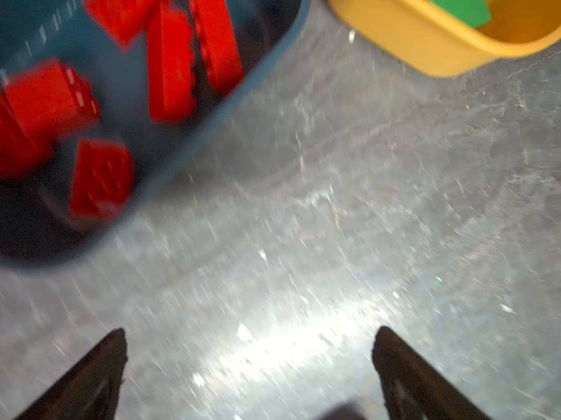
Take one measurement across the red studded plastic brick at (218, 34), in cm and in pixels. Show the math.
Physical size ≈ 2.4 cm
Opposite edges: (199, 40), (233, 31)
Size in the image = √((233 − 199)² + (40 − 31)²) = 35 px
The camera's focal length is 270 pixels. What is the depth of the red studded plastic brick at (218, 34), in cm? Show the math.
Depth = focal length × physical size / size in the image = 270 × 2.4 / 35 = 18.5 cm
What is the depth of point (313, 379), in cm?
21.4
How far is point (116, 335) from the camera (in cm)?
9.0
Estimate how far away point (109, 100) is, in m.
0.208
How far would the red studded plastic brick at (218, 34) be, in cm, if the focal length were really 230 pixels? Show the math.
Depth = focal length × physical size / size in the image = 230 × 2.4 / 35 = 15.8 cm
